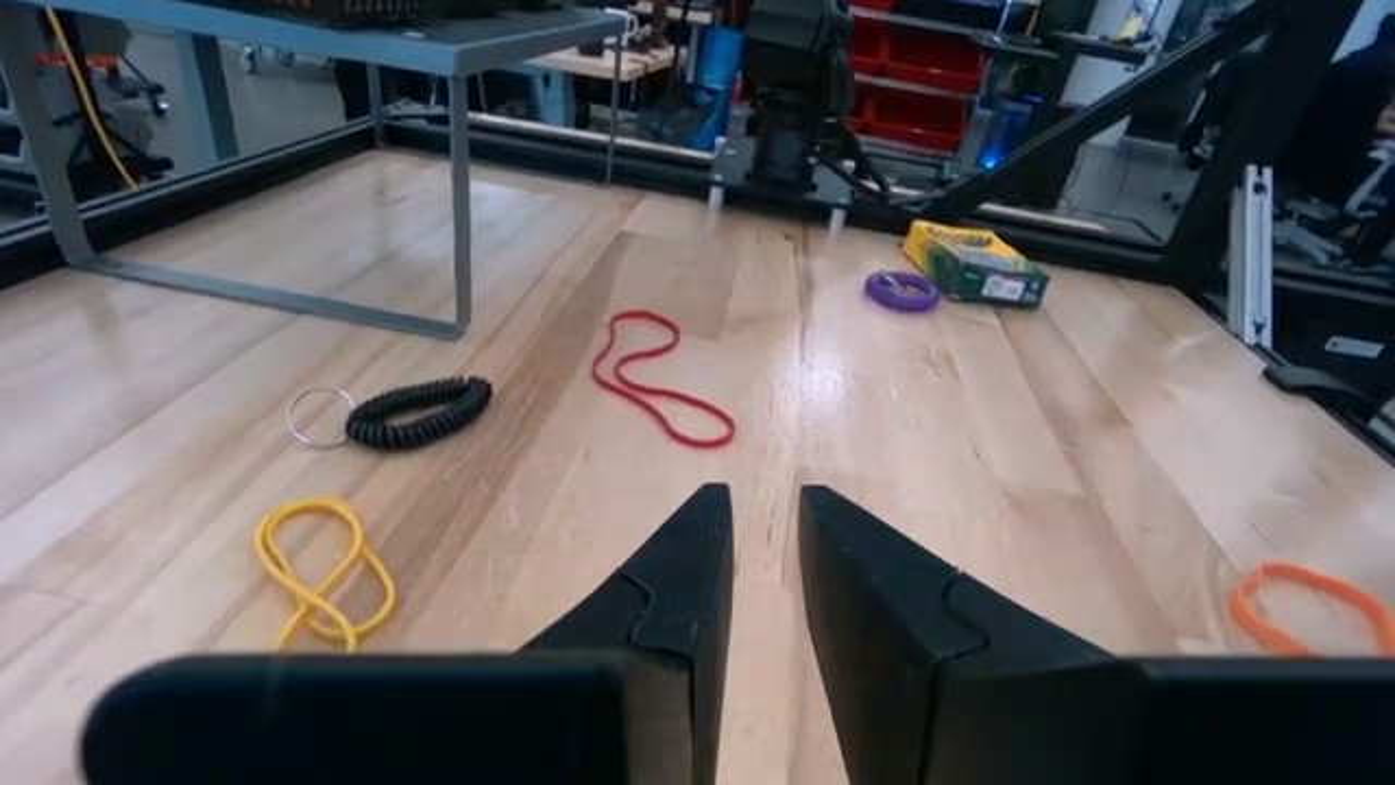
The black coil at pixel x=419, y=411 is how far from the camera in millimeters? Number only.
=> 299
How long is the black coil at pixel x=419, y=411 physically in millimeters? Number only.
=> 58
